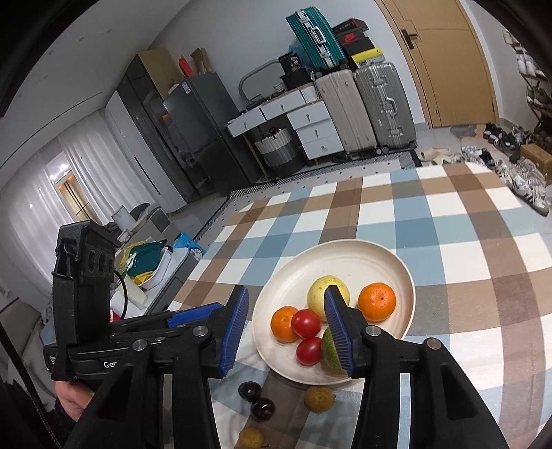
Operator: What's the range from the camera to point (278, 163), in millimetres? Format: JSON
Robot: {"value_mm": 1932}
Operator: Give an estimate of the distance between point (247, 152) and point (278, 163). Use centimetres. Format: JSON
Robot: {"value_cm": 45.6}
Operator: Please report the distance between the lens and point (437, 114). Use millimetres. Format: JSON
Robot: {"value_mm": 1407}
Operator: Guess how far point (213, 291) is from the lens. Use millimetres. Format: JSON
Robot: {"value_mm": 383}
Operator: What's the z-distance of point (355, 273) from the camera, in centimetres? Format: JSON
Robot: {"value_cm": 26.6}
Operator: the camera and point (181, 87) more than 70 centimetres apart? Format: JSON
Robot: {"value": true}
